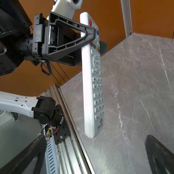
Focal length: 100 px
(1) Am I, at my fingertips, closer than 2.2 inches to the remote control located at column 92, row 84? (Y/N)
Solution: N
